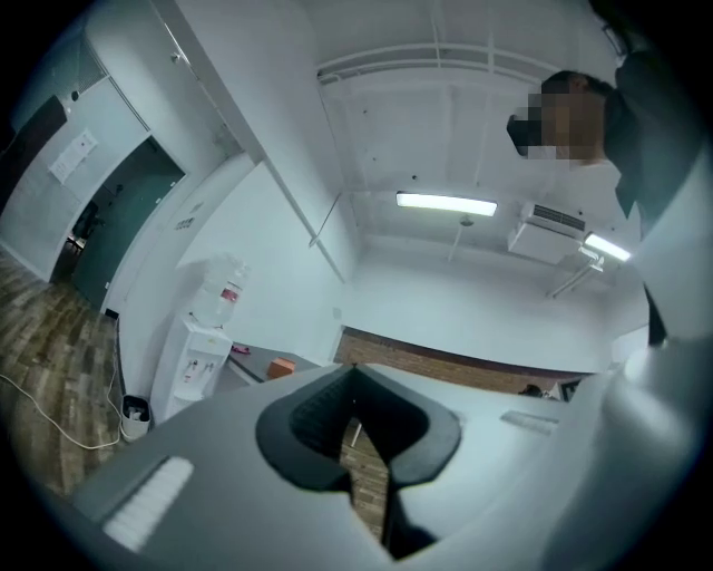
(1) Could you check which is nearer to the camera, the orange box at (281, 365) or the spot at pixel (413, 163)? Answer in a sentence.
Solution: Between the spot at pixel (413, 163) and the orange box at (281, 365), the nearer to the camera turns out to be the orange box at (281, 365).
(2) Could you check which is nearer to the camera, the spot at pixel (393, 171) or the spot at pixel (230, 255)? Answer in a sentence.
Solution: Between the spot at pixel (230, 255) and the spot at pixel (393, 171), the nearer to the camera turns out to be the spot at pixel (230, 255).
(3) Could you check which is nearer to the camera, the spot at pixel (329, 294) or the spot at pixel (372, 230)? Answer in a sentence.
Solution: Between the spot at pixel (372, 230) and the spot at pixel (329, 294), the nearer to the camera turns out to be the spot at pixel (329, 294).
(4) depth from camera for the spot at pixel (466, 309)
I need it in metres. Answer in a sentence.
Solution: From the viewpoint of this photo, the spot at pixel (466, 309) is 2.25 m away.
(5) Is the spot at pixel (484, 224) more distant from the camera than 1 m?
Solution: Yes
(6) Could you tell me how far apart the spot at pixel (230, 255) and the orange box at (281, 365) really are, in metres? Answer in a sentence.
Solution: From the spot at pixel (230, 255) to the orange box at (281, 365) it is 0.67 m.
